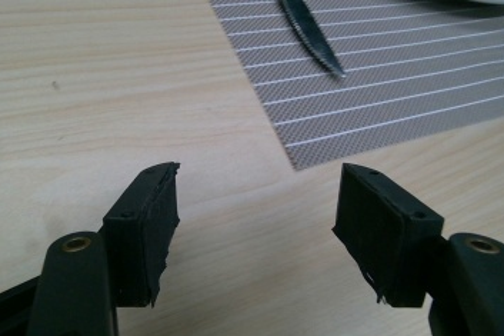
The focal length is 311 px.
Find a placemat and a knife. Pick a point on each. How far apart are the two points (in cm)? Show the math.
Placemat: at (387, 92), depth: about 17.1 cm
Knife: at (313, 36), depth: about 17.9 cm
Gap across the image: about 5.2 cm
Depth gap = 17.9 - 17.1 = 0.8 cm
Distance = sqrt(gap across the image^2 + depth gap^2) = sqrt(5.2^2 + 0.8^2) = 5.3 cm
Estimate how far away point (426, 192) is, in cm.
14.4
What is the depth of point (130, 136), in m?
0.133
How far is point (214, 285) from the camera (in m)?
0.110
